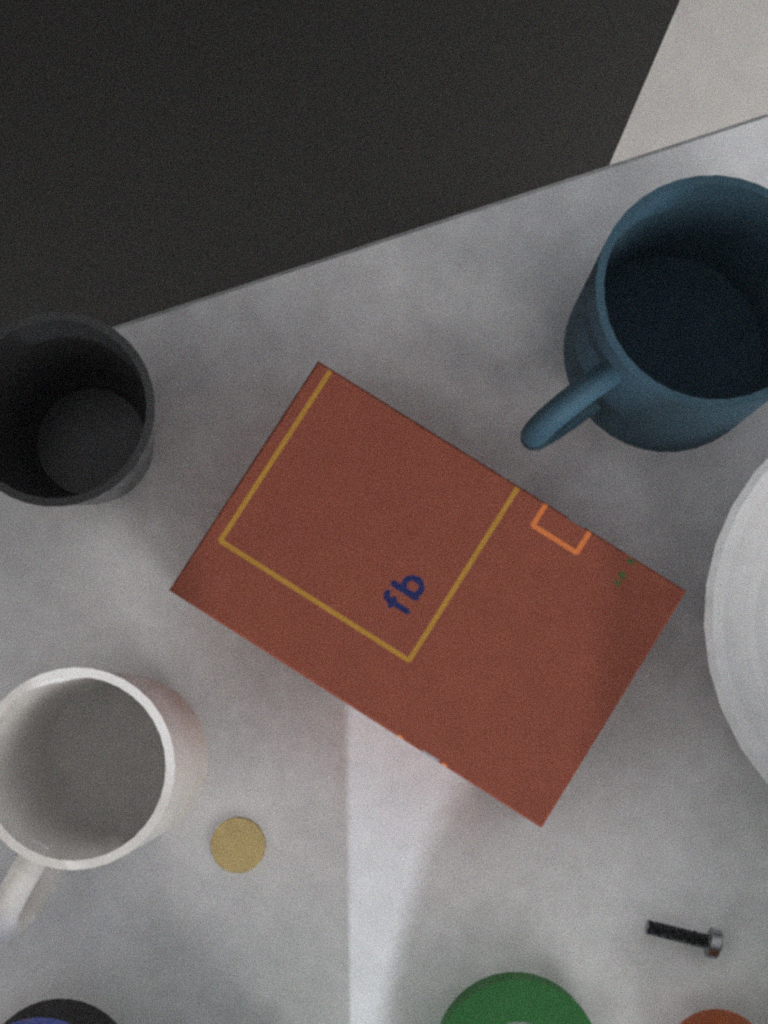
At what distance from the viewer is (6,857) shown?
0.643 m

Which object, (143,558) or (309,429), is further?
(143,558)

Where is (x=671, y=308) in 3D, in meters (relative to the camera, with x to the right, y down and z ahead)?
(0.116, -0.082, 0.666)

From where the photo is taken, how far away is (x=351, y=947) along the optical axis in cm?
63.9

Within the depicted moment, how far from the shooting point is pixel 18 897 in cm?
54.9

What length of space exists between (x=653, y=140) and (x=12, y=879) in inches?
49.02

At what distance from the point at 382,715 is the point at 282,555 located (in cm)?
6.8

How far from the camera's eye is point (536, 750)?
0.586 m

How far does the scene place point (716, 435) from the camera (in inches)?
25.22

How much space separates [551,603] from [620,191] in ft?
0.618

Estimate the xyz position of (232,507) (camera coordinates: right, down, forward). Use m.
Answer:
(-0.055, -0.002, 0.596)

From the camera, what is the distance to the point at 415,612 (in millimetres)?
591

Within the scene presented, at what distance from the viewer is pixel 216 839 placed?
0.642 m

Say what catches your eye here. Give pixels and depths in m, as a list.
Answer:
- bolt [688, 937]: 0.633 m

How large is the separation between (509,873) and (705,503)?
0.166m

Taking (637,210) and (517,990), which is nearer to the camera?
(637,210)

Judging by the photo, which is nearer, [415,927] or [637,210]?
[637,210]

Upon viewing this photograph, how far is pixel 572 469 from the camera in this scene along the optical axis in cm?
66.2
